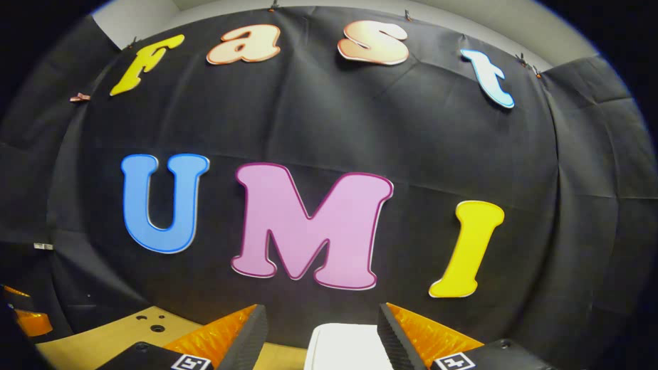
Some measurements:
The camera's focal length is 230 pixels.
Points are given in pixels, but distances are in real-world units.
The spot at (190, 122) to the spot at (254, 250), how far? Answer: around 0.409 m
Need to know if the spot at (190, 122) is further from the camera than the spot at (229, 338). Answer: yes
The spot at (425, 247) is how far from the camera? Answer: around 0.483 m
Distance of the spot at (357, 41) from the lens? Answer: around 0.516 m
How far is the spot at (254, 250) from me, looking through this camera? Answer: around 0.482 m
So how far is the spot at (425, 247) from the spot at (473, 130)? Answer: around 0.364 m
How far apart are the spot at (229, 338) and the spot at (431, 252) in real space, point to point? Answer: around 0.507 m
